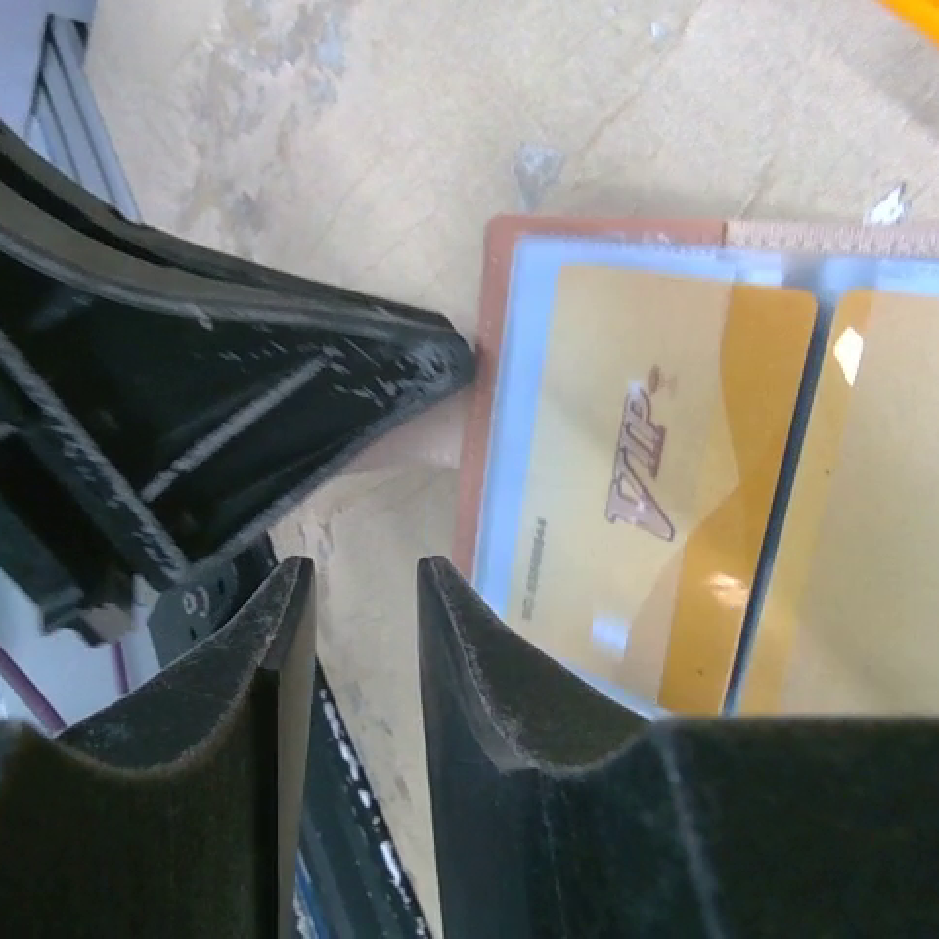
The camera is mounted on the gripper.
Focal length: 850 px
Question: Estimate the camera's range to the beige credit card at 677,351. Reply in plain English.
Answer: From the viewpoint of this photo, the beige credit card at 677,351 is 17.7 centimetres away.

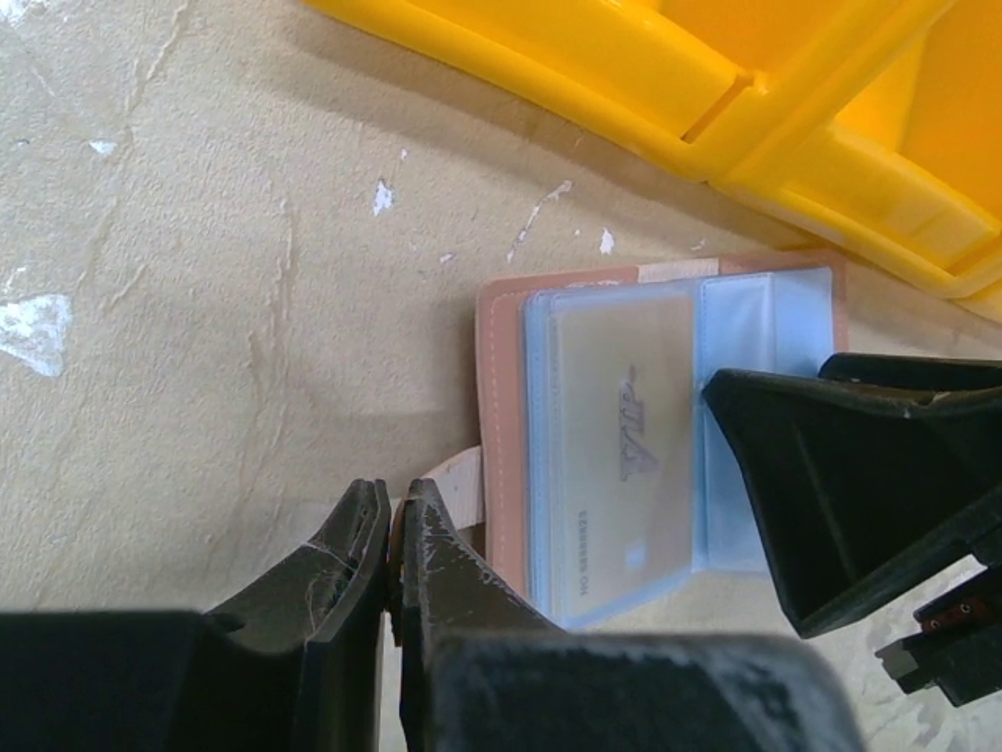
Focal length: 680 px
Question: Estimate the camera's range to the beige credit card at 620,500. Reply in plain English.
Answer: From the viewpoint of this photo, the beige credit card at 620,500 is 19.3 centimetres away.

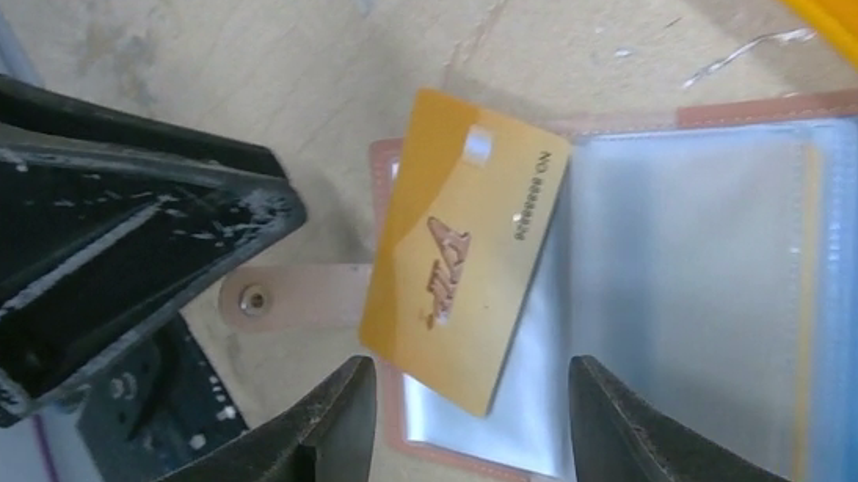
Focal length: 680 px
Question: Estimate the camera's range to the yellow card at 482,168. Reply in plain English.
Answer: From the viewpoint of this photo, the yellow card at 482,168 is 19.5 centimetres away.

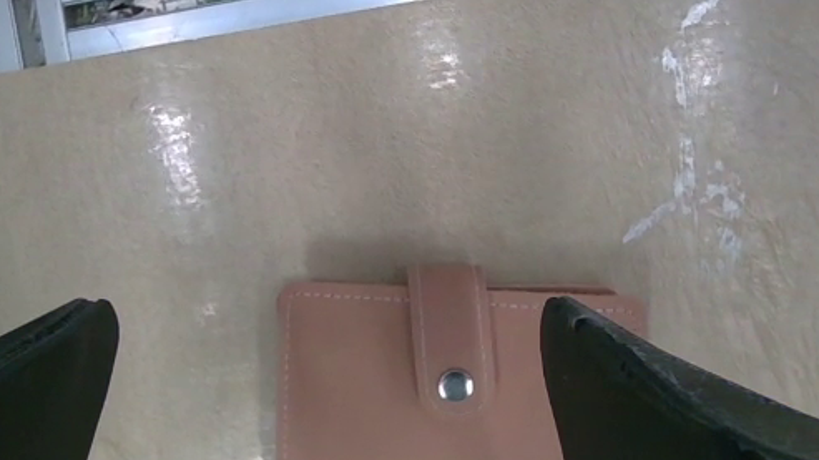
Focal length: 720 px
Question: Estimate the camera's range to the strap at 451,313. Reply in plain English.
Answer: From the viewpoint of this photo, the strap at 451,313 is 19.9 centimetres away.

